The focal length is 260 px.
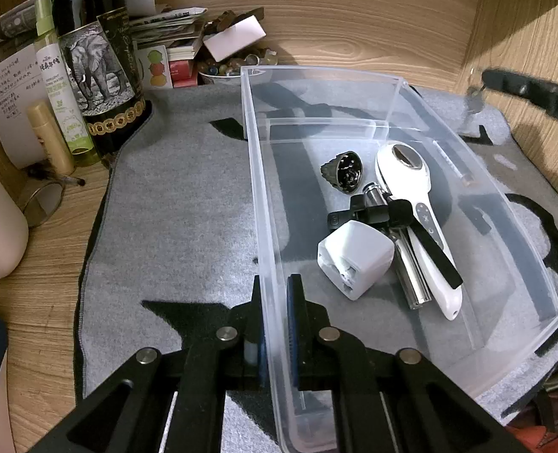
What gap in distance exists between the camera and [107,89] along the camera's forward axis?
169 mm

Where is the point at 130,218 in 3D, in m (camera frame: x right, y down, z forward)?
(-0.124, -0.006, 0.192)

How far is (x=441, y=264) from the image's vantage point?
148 mm

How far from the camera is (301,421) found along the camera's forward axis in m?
0.114

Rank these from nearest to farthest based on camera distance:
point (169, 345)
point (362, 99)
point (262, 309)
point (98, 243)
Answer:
point (262, 309), point (169, 345), point (98, 243), point (362, 99)

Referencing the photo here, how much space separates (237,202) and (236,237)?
0.110 feet

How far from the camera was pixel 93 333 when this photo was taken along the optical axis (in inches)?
5.28

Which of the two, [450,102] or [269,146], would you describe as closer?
[269,146]

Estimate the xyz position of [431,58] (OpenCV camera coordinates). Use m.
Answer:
(0.305, -0.330, 0.372)

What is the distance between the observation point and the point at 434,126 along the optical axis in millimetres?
185

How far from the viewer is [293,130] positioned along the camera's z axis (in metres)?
0.252

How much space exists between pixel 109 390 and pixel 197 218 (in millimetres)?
155

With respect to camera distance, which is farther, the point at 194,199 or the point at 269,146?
the point at 269,146

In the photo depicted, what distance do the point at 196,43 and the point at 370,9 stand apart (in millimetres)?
290

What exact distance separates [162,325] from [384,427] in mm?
141

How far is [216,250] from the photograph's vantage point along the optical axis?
0.587 feet

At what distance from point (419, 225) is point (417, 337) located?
0.076 m

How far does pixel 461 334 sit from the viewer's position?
143mm

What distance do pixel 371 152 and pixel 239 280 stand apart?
18.8 centimetres

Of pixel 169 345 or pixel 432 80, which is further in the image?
pixel 432 80

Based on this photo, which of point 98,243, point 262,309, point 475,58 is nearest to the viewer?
point 262,309

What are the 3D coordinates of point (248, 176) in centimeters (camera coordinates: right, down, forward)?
(-2.6, -4.4, 22.3)

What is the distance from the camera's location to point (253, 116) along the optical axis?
0.482ft
